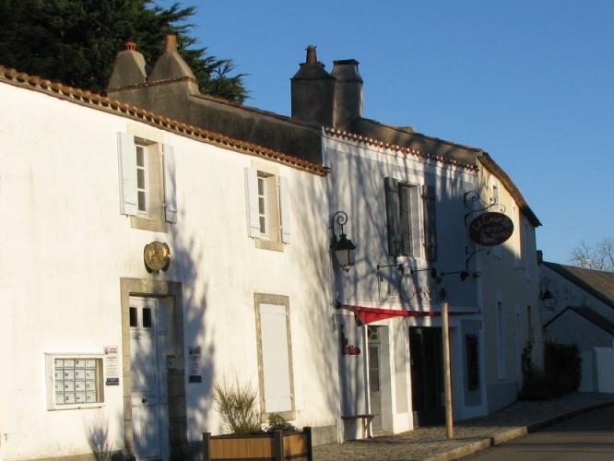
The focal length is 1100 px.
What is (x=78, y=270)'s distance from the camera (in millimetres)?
15617

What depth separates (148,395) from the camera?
17.1m

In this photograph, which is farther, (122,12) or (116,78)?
(122,12)

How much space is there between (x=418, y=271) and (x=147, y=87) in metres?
7.52

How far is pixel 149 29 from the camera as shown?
109 ft

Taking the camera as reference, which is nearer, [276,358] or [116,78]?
[276,358]

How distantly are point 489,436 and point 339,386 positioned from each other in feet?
10.4

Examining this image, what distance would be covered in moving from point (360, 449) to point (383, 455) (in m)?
1.45

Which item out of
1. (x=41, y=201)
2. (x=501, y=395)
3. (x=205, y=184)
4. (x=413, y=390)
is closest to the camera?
(x=41, y=201)

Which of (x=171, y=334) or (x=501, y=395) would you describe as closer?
(x=171, y=334)

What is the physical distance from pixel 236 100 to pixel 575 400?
14.6 m

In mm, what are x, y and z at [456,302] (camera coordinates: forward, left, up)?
(27667, -3770, -1822)

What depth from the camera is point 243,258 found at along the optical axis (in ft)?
64.9

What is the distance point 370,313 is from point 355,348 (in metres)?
0.79

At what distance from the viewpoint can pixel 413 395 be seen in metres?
25.4

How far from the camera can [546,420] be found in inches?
1041

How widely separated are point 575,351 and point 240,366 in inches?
972

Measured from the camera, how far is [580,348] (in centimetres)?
5196

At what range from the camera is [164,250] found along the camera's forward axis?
1730cm

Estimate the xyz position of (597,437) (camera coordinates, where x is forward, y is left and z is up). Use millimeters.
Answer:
(21645, -5792, -4114)

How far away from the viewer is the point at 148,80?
83.3ft

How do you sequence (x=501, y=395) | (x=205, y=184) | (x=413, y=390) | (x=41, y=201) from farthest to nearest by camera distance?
(x=501, y=395), (x=413, y=390), (x=205, y=184), (x=41, y=201)

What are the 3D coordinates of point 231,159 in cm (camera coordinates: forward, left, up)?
(1971, 133, 124)
